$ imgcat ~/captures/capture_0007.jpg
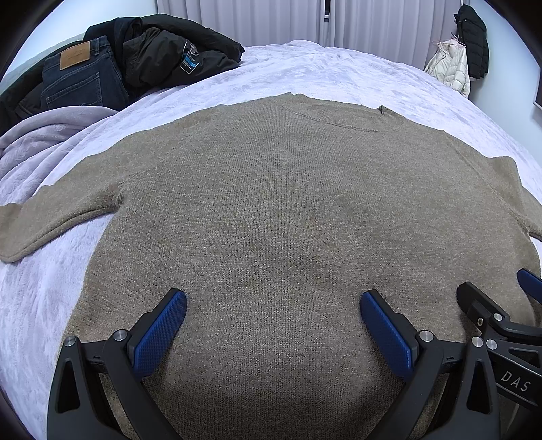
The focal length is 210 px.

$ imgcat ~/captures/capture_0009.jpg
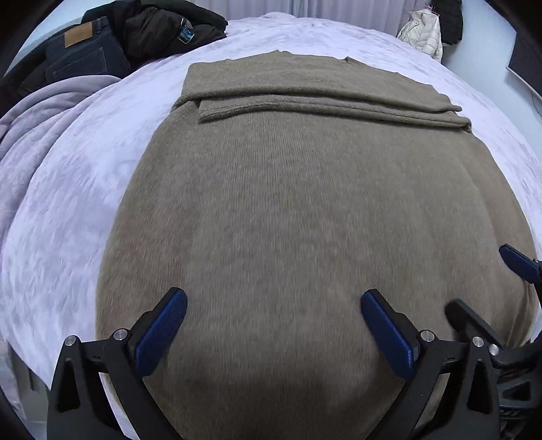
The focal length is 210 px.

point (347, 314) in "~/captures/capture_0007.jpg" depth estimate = 9 centimetres
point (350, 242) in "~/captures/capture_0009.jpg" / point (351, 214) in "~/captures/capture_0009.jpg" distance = 2 centimetres
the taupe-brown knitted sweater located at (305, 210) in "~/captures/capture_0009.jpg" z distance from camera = 12 centimetres
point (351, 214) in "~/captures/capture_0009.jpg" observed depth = 12 centimetres
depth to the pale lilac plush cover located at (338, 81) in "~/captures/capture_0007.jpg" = 32 centimetres
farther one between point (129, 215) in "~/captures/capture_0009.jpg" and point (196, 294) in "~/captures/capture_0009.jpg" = point (129, 215) in "~/captures/capture_0009.jpg"
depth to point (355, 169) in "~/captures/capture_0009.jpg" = 14 centimetres
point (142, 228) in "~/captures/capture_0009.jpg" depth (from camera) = 11 centimetres
